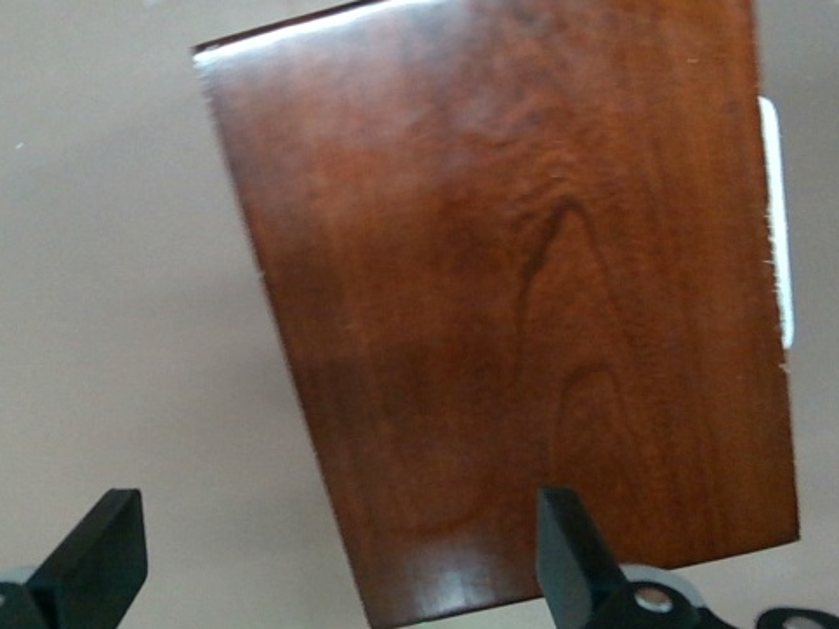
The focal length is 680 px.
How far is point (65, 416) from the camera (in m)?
0.589
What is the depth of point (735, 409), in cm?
36.4
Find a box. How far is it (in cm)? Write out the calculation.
Pixel: (523, 259)
Edges: (285, 349), (767, 220)
Apparent size = √((767 - 285)² + (349 - 220)²) = 499 px
Actual size ≈ 25.2 cm
Depth = focal length · actual size / apparent size = 680 · 25.2 / 499 = 34.3 cm
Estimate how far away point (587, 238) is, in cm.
33.6
